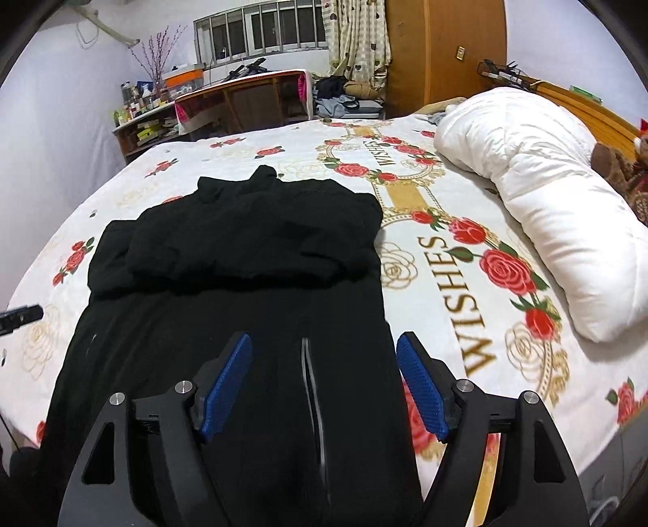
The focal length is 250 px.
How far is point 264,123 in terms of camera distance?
1.521 metres

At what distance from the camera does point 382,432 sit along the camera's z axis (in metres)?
0.183

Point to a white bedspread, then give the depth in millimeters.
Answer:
(446, 284), 348 millimeters

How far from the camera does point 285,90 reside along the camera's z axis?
1363 millimetres

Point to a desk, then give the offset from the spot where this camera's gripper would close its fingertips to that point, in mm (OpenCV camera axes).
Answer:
[243,101], offset (-564, -1255, 1276)

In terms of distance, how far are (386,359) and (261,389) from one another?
12.9 cm

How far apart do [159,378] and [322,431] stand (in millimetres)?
191

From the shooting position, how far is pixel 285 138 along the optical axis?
937 mm

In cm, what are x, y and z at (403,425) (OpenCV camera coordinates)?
(7.3, 13.8, 18.6)

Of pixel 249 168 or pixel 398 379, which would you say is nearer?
pixel 398 379

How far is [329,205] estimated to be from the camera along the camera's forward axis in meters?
0.355

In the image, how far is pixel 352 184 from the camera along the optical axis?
0.580 metres

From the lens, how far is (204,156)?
86.1 cm

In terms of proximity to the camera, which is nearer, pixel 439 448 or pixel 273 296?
pixel 439 448

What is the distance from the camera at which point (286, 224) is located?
329mm

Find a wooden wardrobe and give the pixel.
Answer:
(446, 49)

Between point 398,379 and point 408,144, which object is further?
point 408,144

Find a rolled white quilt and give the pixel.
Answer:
(539, 202)

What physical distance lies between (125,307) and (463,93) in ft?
5.405

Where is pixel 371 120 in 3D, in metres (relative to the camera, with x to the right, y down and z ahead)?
(0.253, -0.777, 1.091)

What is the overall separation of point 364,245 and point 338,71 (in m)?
1.832
